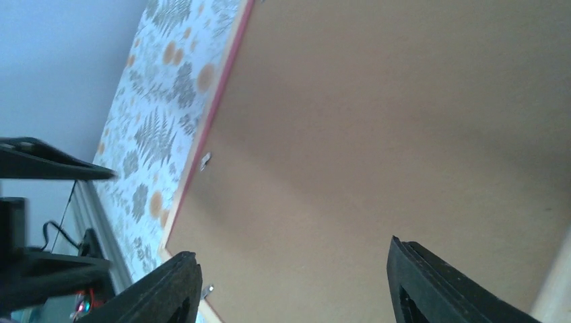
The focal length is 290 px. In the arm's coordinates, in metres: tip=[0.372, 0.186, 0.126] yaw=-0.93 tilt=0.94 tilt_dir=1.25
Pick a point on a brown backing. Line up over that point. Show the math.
Brown backing: at (389, 131)
Going straight down, the gripper lands at: (404, 258)
Gap right in the picture ≈ -0.001 m
Gap up in the picture ≈ 0.083 m
Picture right, in the arm's axes = (cos(yaw), sin(yaw)) = (cos(-0.93), sin(-0.93)) = (0.598, -0.802)
Picture up, in the arm's axes = (-sin(yaw), cos(yaw)) = (0.802, 0.598)
Move = gap right × picture right + gap up × picture up = -0.001 × (0.598, -0.802) + 0.083 × (0.802, 0.598) = (0.066, 0.050) m
Goal = tip + move = (0.372, 0.186) + (0.066, 0.050) = (0.438, 0.236) m
Length of the move = √(0.066² + 0.050²) = 0.083 m
Lined up before moving (within 0.02 m)? 0.083 ≥ 0.02, so no
